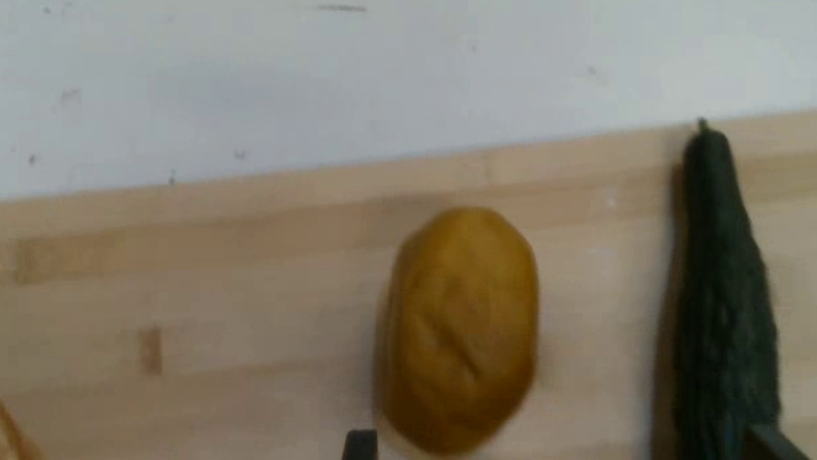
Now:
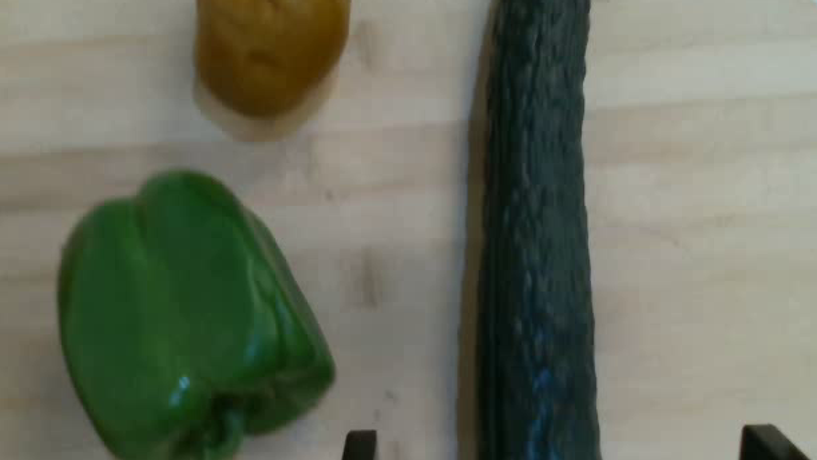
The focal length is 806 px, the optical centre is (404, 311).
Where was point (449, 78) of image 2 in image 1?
[624, 391]
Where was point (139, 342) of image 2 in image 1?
out of view
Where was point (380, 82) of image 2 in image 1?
[554, 398]
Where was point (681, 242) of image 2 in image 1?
out of view
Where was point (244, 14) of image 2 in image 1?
[444, 380]
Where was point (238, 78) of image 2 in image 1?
[433, 431]
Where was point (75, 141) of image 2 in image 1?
out of view
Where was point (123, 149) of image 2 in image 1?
out of view
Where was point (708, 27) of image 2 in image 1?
out of view
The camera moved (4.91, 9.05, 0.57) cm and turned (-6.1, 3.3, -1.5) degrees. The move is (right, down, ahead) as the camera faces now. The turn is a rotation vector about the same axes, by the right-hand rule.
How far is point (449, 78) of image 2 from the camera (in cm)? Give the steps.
Match in image 1: (624, 391)
Lens distortion: small
Without the rotation = (624, 391) rotated by (6.1, -3.3, 1.5) degrees = (573, 309)
Disparity in y = 309 − 78 = 231 px
Pixels from centre = 309 − 311 = -2 px
Depth = (focal length × move down − pixels from centre × move ahead) / disparity = (806 × 9.05 − (-2) × 0.57) / 231 = (7294.3 − (-1.14)) / 231 = 7295.44 / 231 = 31.6 cm
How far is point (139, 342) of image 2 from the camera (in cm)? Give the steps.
Match in image 1: out of view, so can't triangulate
Depth ≈ 21.8 cm
